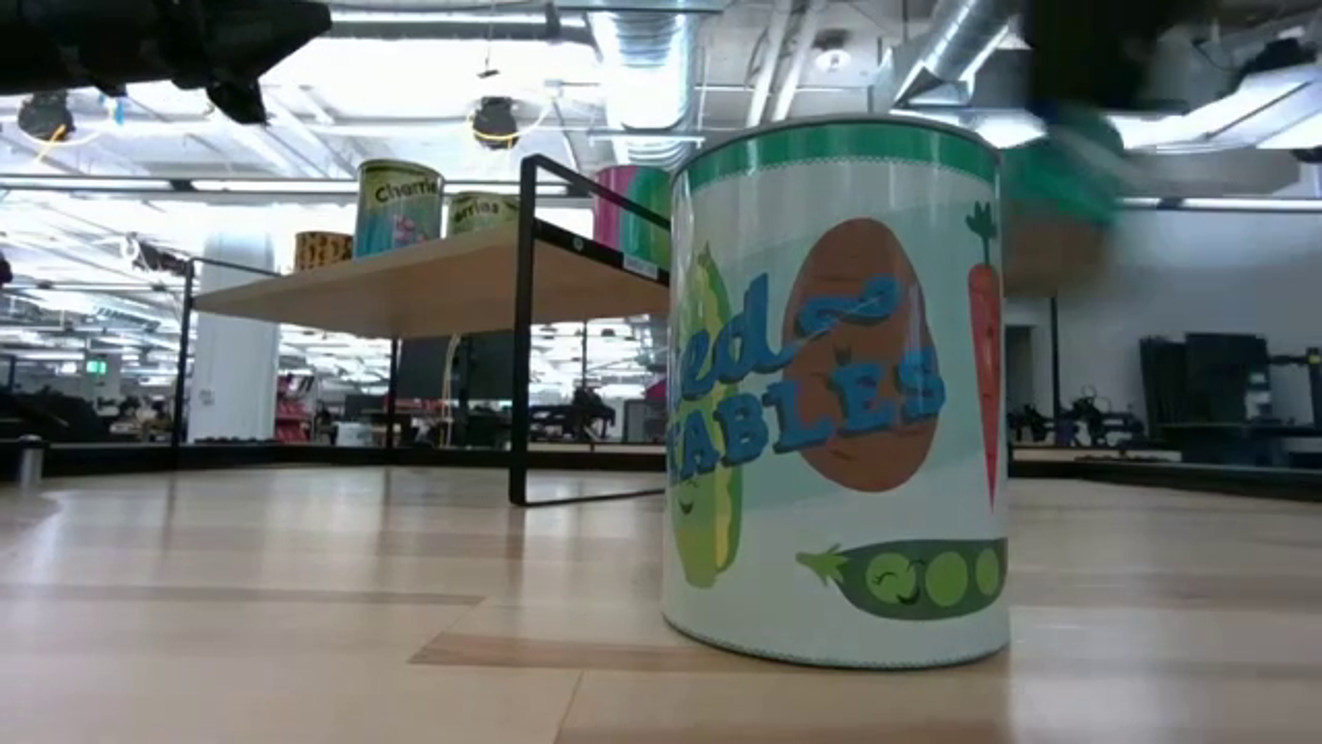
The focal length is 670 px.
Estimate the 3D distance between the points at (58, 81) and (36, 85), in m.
0.01
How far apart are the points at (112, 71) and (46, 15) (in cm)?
3.7
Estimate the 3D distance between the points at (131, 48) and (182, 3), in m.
0.04
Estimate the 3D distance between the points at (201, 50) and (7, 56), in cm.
9.9
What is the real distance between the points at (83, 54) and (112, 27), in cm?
2.3
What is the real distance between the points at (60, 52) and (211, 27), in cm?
8.4
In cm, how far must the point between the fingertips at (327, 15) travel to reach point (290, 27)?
2.7
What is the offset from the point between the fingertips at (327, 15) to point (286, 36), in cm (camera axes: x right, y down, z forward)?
-2.0, 2.0, -1.3
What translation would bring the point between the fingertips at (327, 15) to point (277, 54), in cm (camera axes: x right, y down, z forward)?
-3.3, 2.6, 0.1
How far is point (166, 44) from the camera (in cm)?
42.5
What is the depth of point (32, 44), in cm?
39.0
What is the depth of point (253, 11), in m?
0.42
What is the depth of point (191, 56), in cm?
44.6
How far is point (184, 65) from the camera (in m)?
0.44
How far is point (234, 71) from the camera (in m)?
0.44
